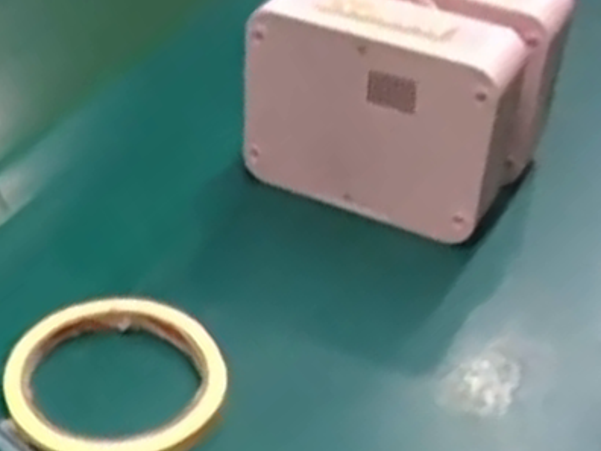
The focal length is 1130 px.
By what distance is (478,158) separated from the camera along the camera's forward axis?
1.732 feet

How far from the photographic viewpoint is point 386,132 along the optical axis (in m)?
0.55

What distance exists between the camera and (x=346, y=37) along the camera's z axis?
527 millimetres

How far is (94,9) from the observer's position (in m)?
1.03

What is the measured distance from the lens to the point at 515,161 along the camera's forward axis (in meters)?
0.58

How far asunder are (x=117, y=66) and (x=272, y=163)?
1.616ft

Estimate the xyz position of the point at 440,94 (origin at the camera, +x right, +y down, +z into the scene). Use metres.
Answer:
(0.062, -0.057, 0.517)

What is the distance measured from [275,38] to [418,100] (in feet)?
0.25

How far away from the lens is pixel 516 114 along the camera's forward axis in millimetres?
562

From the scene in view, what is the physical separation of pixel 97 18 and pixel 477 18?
0.56m

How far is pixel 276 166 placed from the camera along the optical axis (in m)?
0.59

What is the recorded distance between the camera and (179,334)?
1.630 feet

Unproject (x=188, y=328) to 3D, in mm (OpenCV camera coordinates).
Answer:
(-49, 45, 494)

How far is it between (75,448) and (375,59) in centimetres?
22.1

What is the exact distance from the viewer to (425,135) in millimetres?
534

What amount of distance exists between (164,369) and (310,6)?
183 mm

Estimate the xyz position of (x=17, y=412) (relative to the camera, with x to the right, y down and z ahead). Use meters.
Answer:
(-0.117, 0.077, 0.453)
